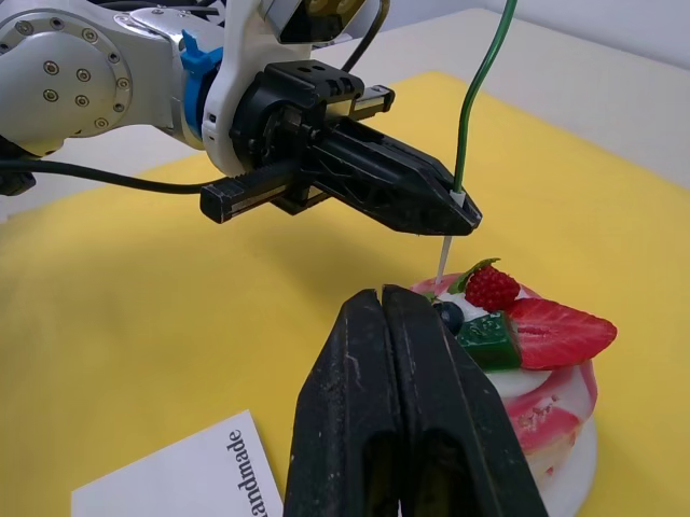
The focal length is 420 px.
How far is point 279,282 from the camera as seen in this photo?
0.286 metres

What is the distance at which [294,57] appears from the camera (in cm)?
19.2

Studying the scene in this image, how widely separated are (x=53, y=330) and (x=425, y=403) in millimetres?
291

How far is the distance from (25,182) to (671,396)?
0.356 m

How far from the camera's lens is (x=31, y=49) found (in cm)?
17.8

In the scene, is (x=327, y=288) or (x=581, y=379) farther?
(x=327, y=288)

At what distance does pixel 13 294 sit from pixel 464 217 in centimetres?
31.4

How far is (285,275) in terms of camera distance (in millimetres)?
291

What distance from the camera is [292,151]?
184 mm

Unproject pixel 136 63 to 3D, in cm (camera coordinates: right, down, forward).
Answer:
(-10.0, -9.2, 20.0)

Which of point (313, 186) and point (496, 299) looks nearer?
point (496, 299)

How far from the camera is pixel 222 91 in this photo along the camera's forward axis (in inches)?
7.03

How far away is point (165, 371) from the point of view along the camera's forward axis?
242mm

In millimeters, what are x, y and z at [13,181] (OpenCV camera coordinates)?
(-170, -38, 213)

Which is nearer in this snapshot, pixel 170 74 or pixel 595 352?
pixel 595 352

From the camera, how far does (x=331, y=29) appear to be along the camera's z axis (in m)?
0.175

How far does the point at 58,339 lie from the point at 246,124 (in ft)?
0.643

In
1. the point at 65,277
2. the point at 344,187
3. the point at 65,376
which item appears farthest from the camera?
the point at 65,277

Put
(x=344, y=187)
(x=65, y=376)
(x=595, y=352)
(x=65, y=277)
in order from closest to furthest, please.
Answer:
(x=595, y=352)
(x=344, y=187)
(x=65, y=376)
(x=65, y=277)

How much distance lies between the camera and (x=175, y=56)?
0.659 feet

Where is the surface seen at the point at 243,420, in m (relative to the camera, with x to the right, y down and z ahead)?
(-0.051, 0.083, 0.210)

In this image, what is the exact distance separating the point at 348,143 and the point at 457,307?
82mm

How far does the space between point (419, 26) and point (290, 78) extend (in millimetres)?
625
